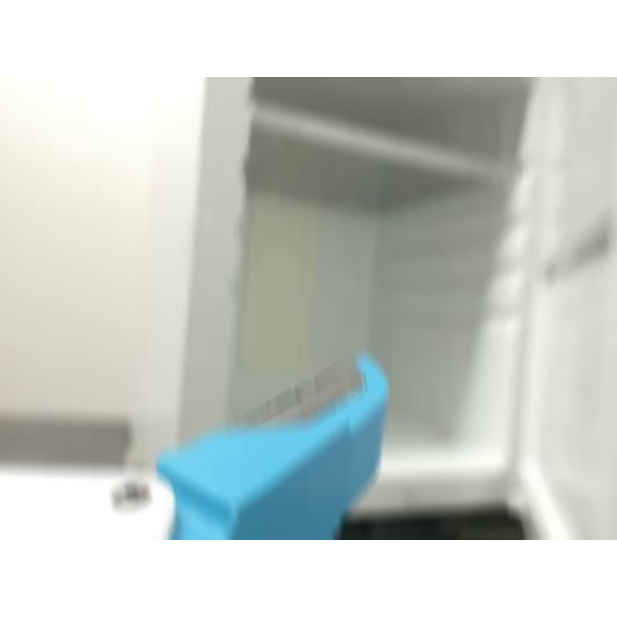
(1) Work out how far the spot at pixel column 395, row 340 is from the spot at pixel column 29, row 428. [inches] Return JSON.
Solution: {"answer_in": 20.7}
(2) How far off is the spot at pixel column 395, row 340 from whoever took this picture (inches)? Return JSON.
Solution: {"answer_in": 25.9}
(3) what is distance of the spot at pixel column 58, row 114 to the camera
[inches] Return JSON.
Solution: {"answer_in": 31.4}
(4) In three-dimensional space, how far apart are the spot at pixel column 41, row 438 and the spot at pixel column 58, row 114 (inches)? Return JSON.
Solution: {"answer_in": 18.8}
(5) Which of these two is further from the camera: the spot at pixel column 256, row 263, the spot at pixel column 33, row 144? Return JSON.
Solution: {"answer": "spot at pixel column 33, row 144"}
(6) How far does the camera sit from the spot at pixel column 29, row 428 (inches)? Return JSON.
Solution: {"answer_in": 29.3}
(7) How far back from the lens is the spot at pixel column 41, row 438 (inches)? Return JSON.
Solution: {"answer_in": 27.7}
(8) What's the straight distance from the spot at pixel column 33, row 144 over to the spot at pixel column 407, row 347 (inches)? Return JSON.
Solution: {"answer_in": 24.6}
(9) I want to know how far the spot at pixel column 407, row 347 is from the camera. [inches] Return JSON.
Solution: {"answer_in": 24.9}
